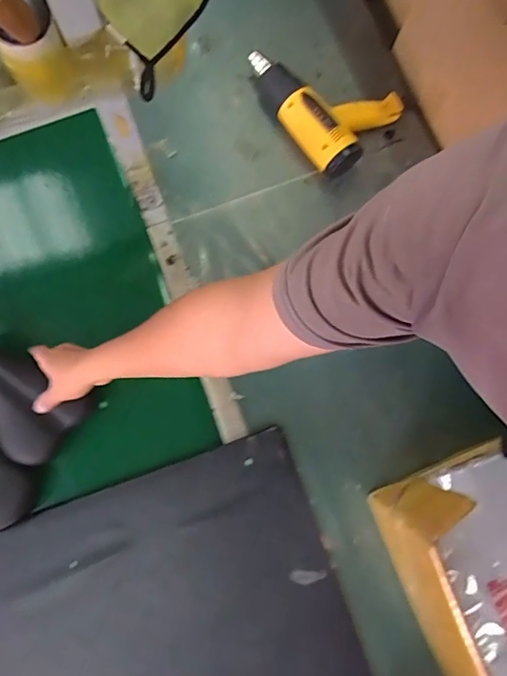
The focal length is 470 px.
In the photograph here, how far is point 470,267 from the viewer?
0.251m

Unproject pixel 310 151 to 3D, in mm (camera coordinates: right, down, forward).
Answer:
(95, -319, 794)

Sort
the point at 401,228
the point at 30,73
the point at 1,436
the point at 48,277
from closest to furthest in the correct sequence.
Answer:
the point at 401,228, the point at 30,73, the point at 1,436, the point at 48,277

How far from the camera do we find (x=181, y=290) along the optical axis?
794 millimetres

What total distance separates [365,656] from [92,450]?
0.499 meters

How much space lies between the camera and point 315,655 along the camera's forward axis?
731 millimetres

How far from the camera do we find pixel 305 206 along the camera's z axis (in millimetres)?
820

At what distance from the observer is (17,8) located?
36.7 centimetres

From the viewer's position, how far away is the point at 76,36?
429 mm

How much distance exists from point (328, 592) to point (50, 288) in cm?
86.3

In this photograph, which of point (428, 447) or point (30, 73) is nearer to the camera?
point (30, 73)

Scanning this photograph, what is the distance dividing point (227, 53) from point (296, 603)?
0.925 metres

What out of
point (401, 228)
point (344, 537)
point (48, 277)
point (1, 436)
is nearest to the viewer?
point (401, 228)

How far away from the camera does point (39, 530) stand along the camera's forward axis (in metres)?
0.707

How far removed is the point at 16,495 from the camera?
2.323 ft

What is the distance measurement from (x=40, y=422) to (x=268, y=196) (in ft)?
1.714

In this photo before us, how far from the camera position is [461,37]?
68.9 cm

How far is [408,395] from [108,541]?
513mm

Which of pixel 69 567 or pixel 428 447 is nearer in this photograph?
pixel 69 567

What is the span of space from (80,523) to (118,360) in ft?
1.030

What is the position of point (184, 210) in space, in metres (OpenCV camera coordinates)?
(-0.121, -0.221, 0.794)

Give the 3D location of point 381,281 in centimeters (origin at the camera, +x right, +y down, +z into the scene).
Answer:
(8.1, -3.7, 30.9)

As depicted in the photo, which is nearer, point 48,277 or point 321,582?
point 321,582
